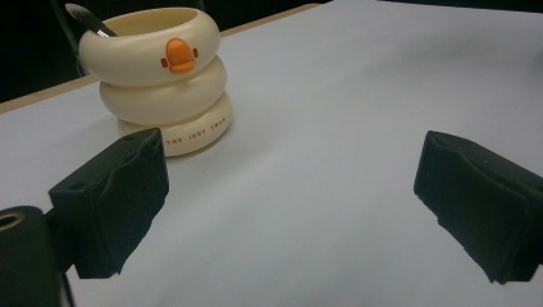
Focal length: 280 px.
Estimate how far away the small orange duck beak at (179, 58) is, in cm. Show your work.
Physical size ~ 2.1 cm
Edge pixels: (175, 71), (185, 41)
Apparent size = sqrt((185 - 175)**2 + (71 - 41)**2) = 32 px
Depth = focal length * physical size / apparent size = 280 * 2.1 / 32 = 18.4 cm
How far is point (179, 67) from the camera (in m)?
0.187
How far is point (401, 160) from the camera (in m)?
0.215
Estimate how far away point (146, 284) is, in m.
0.151
